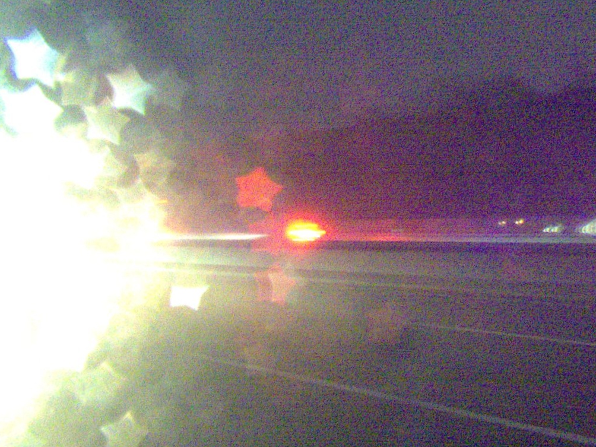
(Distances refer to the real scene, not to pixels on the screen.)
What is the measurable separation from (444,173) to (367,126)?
52.9 ft

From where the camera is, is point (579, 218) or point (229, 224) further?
point (229, 224)

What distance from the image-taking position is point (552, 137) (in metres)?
39.3

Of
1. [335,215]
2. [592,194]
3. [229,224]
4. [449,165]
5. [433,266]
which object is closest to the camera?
[433,266]

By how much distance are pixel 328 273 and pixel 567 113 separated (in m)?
36.5

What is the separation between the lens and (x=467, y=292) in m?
14.2

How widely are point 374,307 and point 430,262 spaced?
4.11m

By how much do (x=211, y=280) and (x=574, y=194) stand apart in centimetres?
2954

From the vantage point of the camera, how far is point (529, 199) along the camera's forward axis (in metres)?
41.2

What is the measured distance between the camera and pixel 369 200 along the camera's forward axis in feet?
162

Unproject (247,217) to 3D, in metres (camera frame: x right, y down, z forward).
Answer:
(-5.19, -0.58, 60.83)

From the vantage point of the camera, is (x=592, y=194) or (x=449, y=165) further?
(x=449, y=165)

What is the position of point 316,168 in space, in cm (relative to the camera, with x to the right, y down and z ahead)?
(174, -506, 5609)

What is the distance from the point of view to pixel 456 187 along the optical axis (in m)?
45.6

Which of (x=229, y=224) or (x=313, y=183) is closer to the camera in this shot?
(x=313, y=183)

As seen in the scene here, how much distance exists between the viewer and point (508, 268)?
13.7 m

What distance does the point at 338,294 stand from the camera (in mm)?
14134

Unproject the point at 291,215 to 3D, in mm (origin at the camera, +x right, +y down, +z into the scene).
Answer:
(-608, -740, 57008)

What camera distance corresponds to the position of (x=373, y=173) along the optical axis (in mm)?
50495

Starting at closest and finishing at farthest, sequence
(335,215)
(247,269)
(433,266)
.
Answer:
1. (433,266)
2. (247,269)
3. (335,215)

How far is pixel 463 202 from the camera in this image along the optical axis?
44.8 meters

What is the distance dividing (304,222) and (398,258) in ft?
126

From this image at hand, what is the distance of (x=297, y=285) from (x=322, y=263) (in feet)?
3.12
